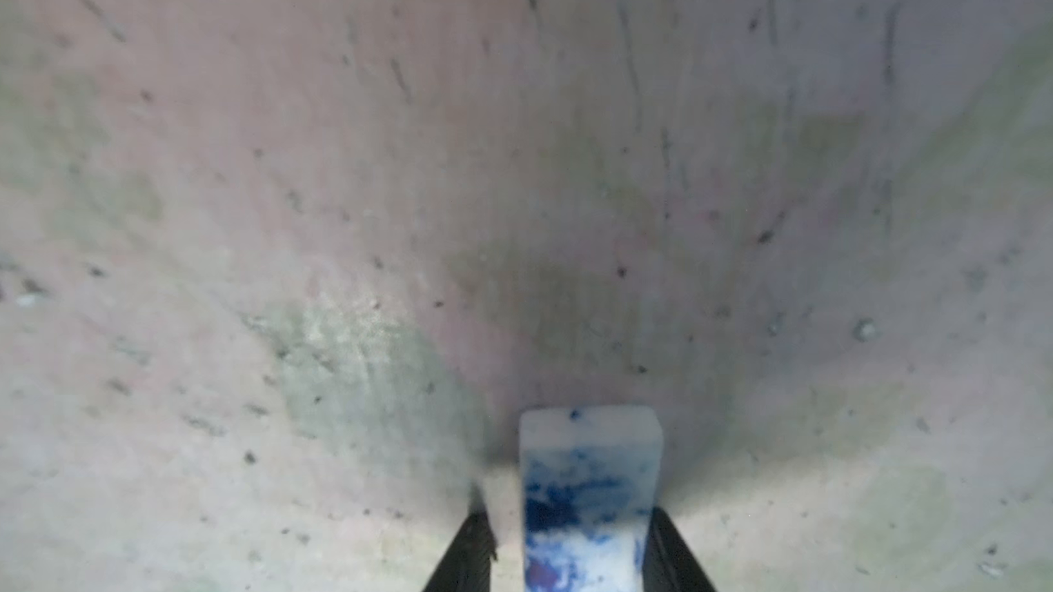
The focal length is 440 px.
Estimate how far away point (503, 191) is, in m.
0.063
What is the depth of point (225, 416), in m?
0.077
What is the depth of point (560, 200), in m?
0.064
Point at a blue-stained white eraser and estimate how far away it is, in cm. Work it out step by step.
Location: (590, 452)
Edge pixels: (524, 508), (655, 502)
Span in pixels = √((655 − 524)² + (508 − 502)²) = 131 px
Real span ≈ 2.4 cm
Depth = focal length × real span ÷ span in pixels = 440 × 2.4 ÷ 131 = 8.1 cm
